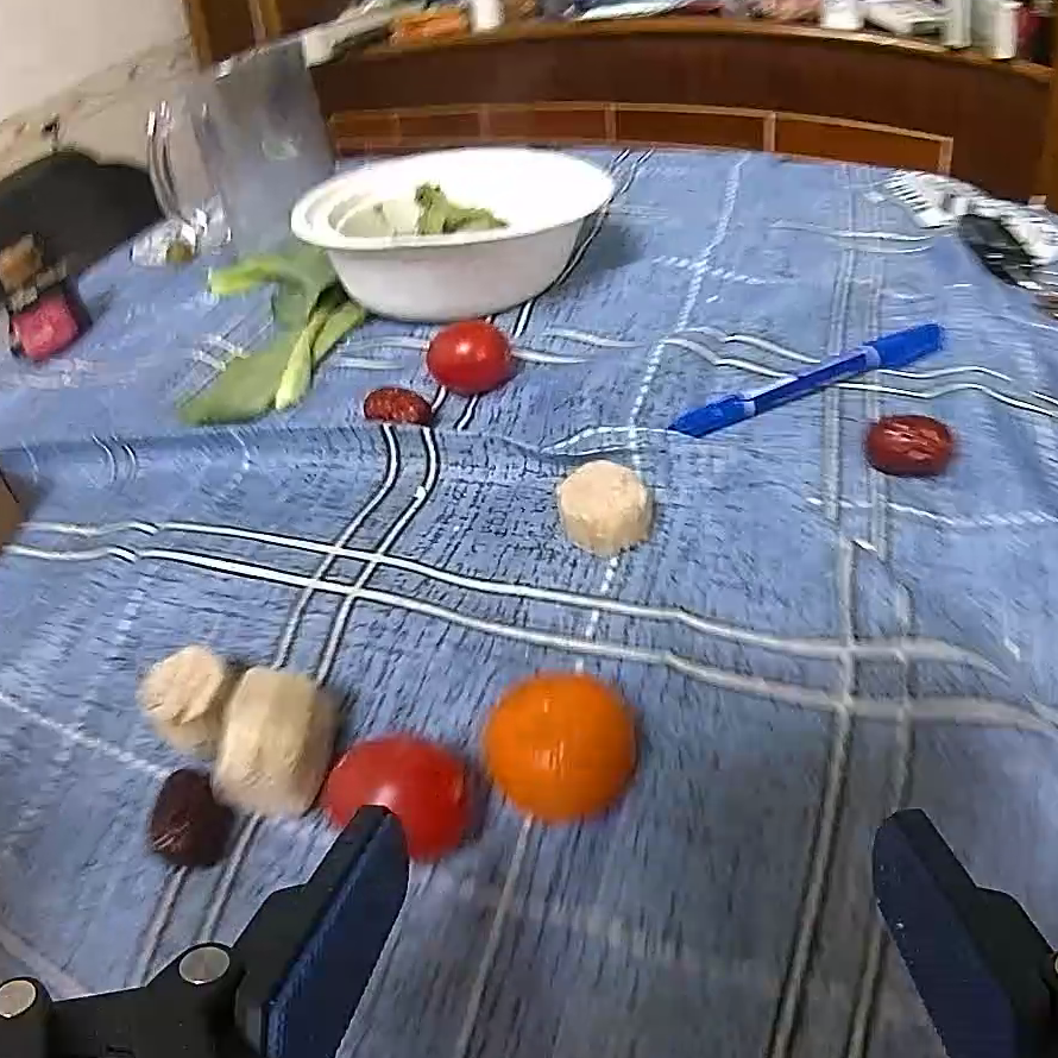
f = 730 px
**Question:** If the camera image were flipped horizontally, on which side of the tomato at column 401, row 773 would the orange at column 560, row 735 appear, left or right?
A) left
B) right
**Answer:** A

**Question:** Suppose a detector swapped the horizontal pixel positions of the tomato at column 401, row 773 and the orange at column 560, row 735, with x growing rightward. Would the x-value it gives the tomato at column 401, row 773 be too large or too small?
A) too large
B) too small
**Answer:** A

